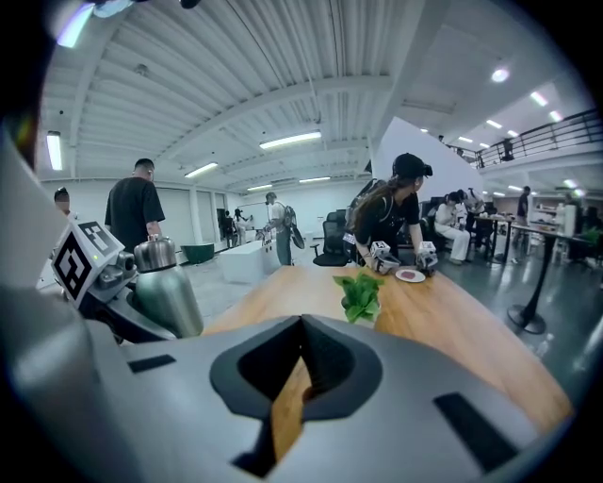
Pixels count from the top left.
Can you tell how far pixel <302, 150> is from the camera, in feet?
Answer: 11.3ft
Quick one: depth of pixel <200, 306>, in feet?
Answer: 6.4ft
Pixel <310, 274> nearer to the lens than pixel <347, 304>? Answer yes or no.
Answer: no
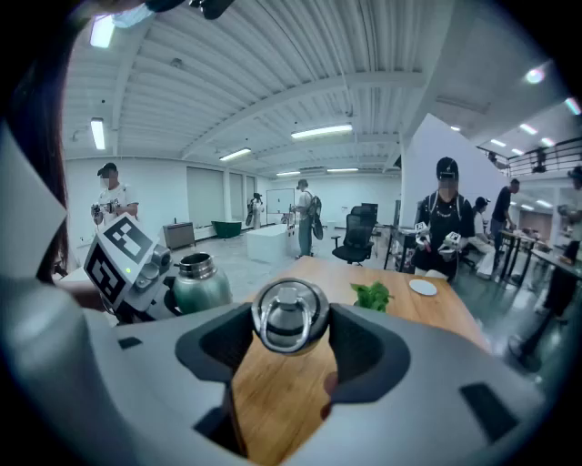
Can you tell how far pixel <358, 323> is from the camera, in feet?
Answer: 0.2ft
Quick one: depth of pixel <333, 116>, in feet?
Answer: 7.2ft
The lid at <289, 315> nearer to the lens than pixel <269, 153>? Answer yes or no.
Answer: yes
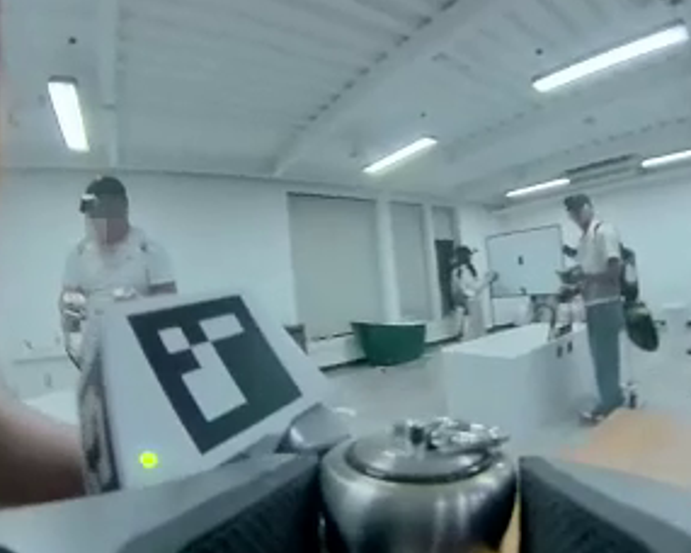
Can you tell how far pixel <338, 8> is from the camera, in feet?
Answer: 7.0ft
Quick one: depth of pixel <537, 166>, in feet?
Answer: 15.6ft
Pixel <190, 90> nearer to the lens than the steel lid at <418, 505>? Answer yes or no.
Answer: no
